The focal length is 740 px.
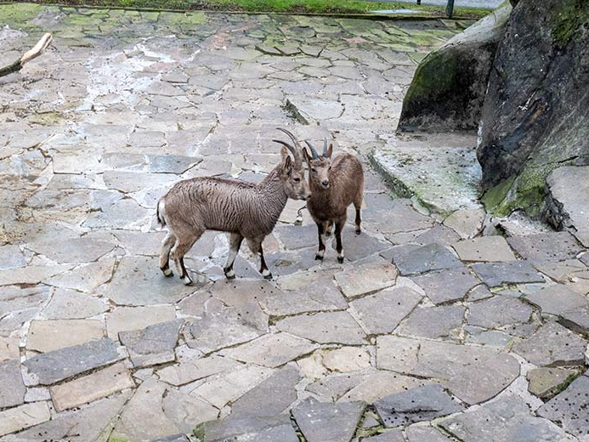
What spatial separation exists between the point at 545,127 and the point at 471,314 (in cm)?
280

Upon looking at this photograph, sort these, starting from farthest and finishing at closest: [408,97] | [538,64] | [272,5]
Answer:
[272,5], [408,97], [538,64]

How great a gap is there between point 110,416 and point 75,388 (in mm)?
444

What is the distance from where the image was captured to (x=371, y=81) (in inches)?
484

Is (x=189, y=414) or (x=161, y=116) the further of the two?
(x=161, y=116)

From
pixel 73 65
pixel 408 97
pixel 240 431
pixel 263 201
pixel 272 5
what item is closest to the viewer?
pixel 240 431

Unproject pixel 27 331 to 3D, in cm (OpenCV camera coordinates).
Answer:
(-200, 82, 551)

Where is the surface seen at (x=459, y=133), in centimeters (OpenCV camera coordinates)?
(220, -118, 990)

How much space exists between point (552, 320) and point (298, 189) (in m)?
2.28

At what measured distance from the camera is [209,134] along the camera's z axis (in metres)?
9.79

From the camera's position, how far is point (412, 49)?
555 inches

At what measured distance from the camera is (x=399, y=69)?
13.0 meters

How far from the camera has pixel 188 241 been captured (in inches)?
244

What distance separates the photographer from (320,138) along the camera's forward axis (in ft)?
32.1

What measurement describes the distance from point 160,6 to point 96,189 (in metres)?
8.70

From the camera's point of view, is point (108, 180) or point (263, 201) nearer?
point (263, 201)

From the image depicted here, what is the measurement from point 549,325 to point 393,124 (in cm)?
566

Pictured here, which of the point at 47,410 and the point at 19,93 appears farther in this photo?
the point at 19,93

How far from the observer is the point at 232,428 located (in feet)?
13.7

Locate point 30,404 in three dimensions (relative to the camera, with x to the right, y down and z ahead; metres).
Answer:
(-1.69, 1.17, 4.69)

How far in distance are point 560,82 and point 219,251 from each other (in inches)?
149

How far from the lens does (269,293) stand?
6.12 metres

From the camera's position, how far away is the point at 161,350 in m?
5.24
